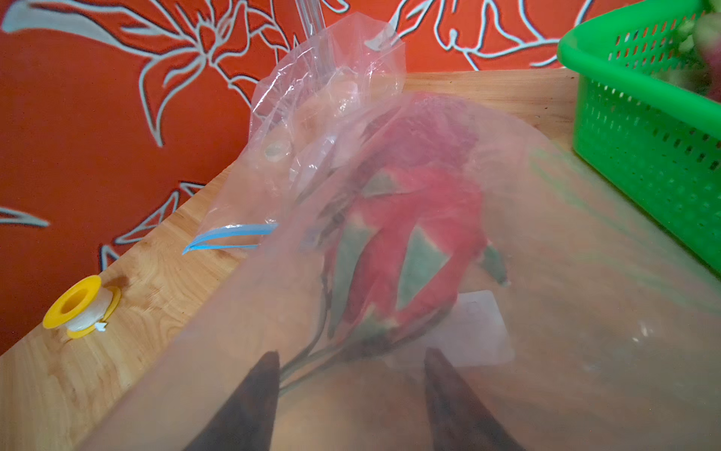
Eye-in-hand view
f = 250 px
farther one between the spot at pixel column 628, row 432 and the spot at pixel column 248, row 279	spot at pixel column 248, row 279
depth reading for the spot at pixel column 174, row 168 (metres)	0.424
farther from lens, the spot at pixel column 150, row 73 or the spot at pixel column 249, row 40	spot at pixel column 249, row 40
the spot at pixel column 208, row 187 depth from viewpoint (metres)	0.415
direct distance the spot at pixel column 174, row 168–the spot at pixel column 248, row 279 (metres)	0.288
